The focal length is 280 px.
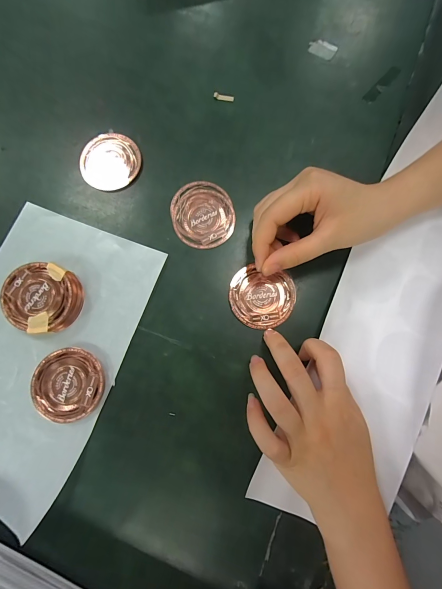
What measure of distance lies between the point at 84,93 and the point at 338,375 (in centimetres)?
37.4

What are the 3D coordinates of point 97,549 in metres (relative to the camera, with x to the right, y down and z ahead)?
(-0.098, 0.202, 0.222)

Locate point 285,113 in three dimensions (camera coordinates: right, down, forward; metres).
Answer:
(0.069, -0.195, 0.302)

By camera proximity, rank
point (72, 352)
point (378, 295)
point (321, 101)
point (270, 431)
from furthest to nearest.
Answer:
point (321, 101) > point (378, 295) > point (72, 352) > point (270, 431)

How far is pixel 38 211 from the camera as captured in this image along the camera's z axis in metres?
0.28

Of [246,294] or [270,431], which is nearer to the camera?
[270,431]

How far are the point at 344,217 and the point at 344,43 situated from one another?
250 millimetres

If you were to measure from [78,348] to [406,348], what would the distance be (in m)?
0.31

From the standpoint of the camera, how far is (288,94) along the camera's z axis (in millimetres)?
307

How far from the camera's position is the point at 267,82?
31.1 cm

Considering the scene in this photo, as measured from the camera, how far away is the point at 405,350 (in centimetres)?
27.1

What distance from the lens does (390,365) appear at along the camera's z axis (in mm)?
265

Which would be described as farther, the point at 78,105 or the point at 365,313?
the point at 78,105

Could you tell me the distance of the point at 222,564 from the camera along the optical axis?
0.23 meters

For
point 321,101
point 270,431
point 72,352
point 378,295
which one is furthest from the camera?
point 321,101

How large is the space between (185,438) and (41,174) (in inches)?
11.55

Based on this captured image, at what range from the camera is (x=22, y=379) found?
0.25 metres

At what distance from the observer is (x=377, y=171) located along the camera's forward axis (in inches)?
11.58

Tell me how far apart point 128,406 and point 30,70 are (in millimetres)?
369

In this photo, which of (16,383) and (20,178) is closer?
(16,383)

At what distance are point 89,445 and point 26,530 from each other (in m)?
0.07

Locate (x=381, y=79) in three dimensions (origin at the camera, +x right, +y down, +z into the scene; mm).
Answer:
(176, -237, 309)

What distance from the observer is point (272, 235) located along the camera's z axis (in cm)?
22.6
